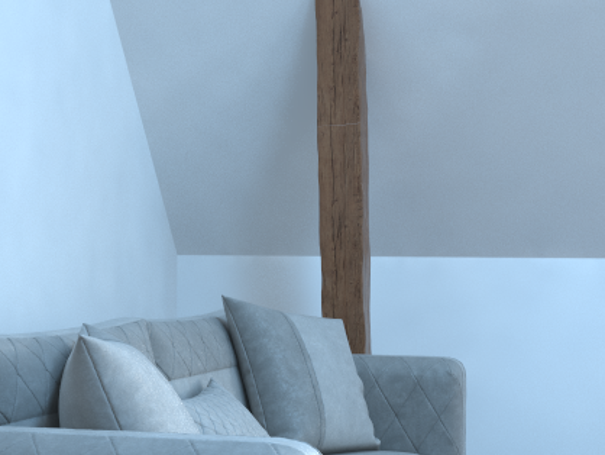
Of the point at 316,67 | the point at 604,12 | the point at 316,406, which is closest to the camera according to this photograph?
the point at 316,406

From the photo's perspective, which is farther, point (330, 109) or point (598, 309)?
point (598, 309)

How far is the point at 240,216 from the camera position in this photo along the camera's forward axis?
5150mm

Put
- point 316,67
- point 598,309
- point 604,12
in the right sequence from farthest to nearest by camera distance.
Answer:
point 598,309
point 316,67
point 604,12

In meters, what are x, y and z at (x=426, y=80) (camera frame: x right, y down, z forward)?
(0.44, -0.52, 4.59)

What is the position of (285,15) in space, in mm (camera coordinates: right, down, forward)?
(-58, -740, 4534)

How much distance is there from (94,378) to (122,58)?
8.72 ft

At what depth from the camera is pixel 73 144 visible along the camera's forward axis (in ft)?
14.1

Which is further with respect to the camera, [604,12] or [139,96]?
[139,96]

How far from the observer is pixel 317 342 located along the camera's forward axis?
3877 mm

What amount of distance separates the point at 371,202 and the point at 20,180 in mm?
1547

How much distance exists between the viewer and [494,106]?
4.61m

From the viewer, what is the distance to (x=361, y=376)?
13.5ft

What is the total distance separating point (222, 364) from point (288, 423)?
0.26 m

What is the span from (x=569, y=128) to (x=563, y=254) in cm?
58

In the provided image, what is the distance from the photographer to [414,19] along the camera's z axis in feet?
14.6

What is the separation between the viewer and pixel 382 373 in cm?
409

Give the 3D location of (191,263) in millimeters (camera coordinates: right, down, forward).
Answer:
(-459, 148, 5330)

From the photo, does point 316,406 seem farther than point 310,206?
No

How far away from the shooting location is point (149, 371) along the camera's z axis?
2.36m

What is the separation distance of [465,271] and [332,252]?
77 cm

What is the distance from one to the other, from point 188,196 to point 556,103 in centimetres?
150

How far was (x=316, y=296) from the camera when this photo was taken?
17.1 feet
